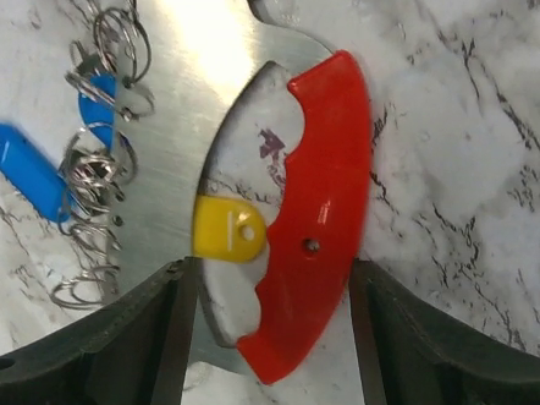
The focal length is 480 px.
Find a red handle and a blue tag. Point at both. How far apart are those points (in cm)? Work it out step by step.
Red handle: pixel (314, 236), depth ≈ 15.1 cm
Blue tag: pixel (26, 168), depth ≈ 18.7 cm
Difference in the image plane ≈ 11.4 cm
Depth difference = 18.7 − 15.1 = 3.6 cm
Distance = √(difference in the image plane² + depth difference²) = √(11.4² + 3.6²) = 12.0 cm
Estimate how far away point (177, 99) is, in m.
0.157
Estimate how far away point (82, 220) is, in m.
0.190
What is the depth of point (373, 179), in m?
0.144
